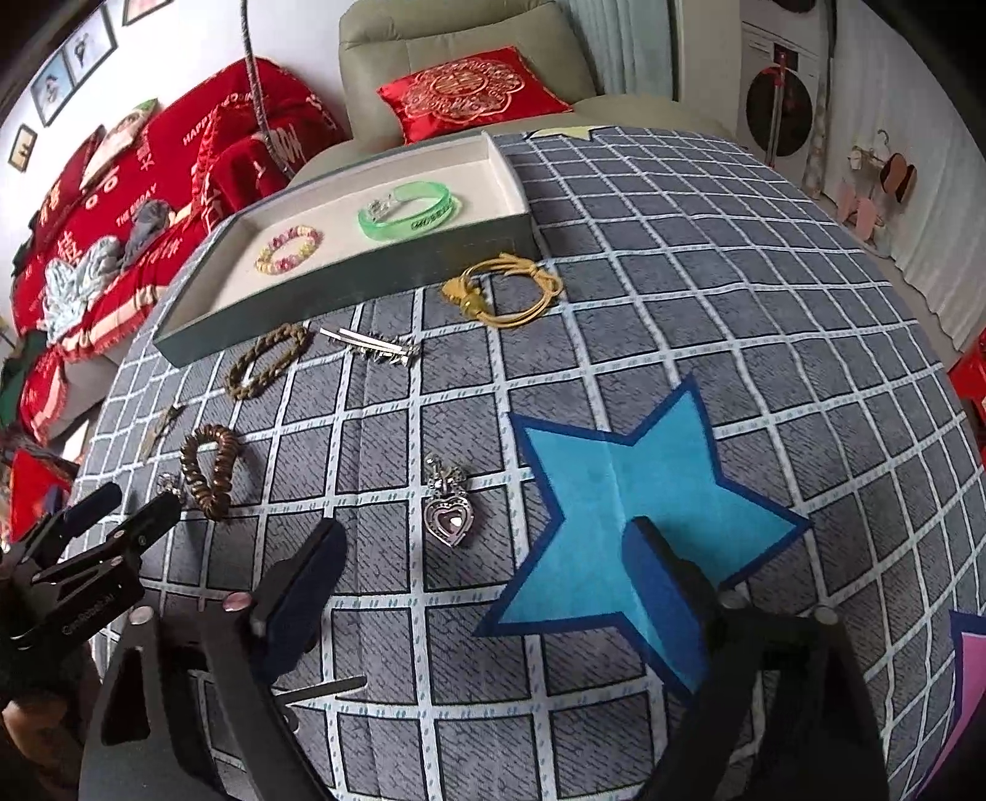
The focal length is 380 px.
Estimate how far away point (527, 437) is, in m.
0.15
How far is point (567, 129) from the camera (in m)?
0.36
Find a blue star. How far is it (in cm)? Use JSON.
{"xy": [590, 571], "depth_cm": 12.1}
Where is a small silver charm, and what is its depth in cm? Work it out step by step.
Pixel: (447, 510)
Edge pixels: (427, 500), (469, 501)
Apparent size = sqrt((469 - 427)**2 + (501 - 500)**2) = 42 px
Real size ~ 1.6 cm
Depth = focal length * real size / apparent size = 380 * 1.6 / 42 = 14.5 cm
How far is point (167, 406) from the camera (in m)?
0.21
